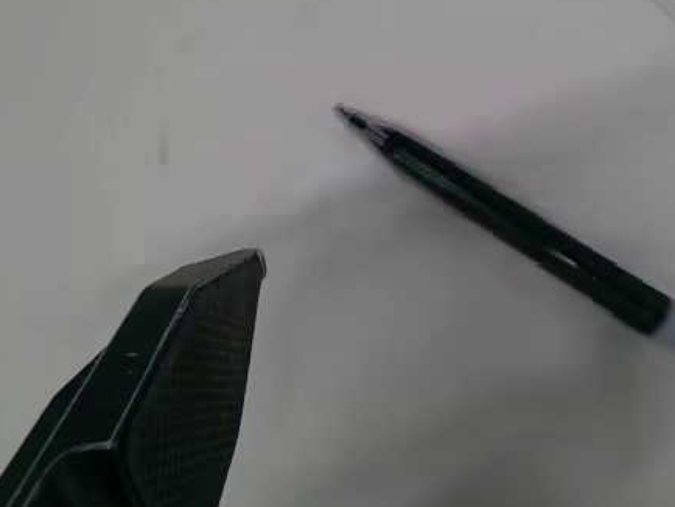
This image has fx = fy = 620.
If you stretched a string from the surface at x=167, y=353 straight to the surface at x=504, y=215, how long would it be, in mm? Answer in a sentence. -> Measured in 3D, the distance from the surface at x=167, y=353 to the surface at x=504, y=215 is 114 mm.
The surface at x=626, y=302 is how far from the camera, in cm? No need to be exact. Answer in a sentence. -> The estimated depth of the surface at x=626, y=302 from the camera is 15 cm.
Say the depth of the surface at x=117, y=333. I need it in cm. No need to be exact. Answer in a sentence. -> Seen from the camera, the surface at x=117, y=333 lies at a depth of 7 cm.
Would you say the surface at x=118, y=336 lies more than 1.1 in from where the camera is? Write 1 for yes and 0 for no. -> 1
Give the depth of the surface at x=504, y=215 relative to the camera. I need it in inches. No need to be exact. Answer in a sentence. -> Measured from the camera, the surface at x=504, y=215 is 6 in away.
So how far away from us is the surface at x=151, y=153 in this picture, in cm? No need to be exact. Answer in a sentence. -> Seen from the camera, the surface at x=151, y=153 lies at a depth of 17 cm.
